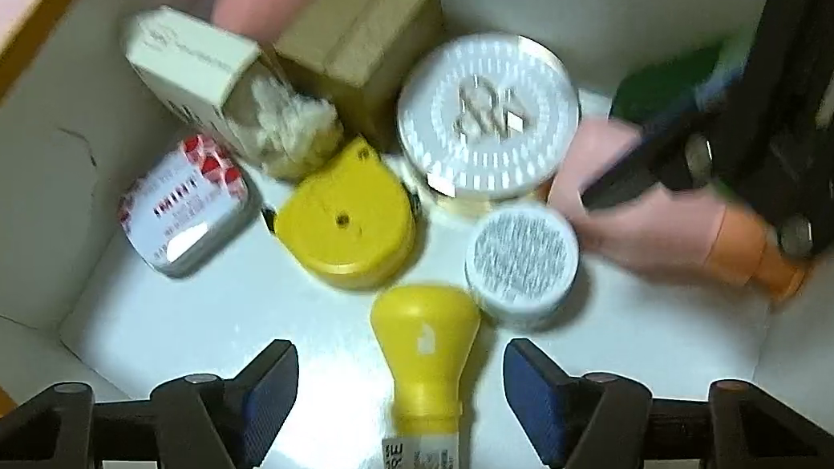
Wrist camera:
Input: If I flick the red-and-white mint tin at (184, 208) sideways toward whichever left-or-right border of the image is closest, does it go right or left?
Output: left
Input: Turned upside down by a half turn, would the image show the box at (22, 92) in its right half?
Output: yes
Input: Suppose the image is mirrored across its vertical midline. Is the cream carton at (202, 68) then left or right of centre?
Output: right
Input: If you pull the red-and-white mint tin at (184, 208) toward the centre of the photo, on which side of it are you, left or right?
Output: right
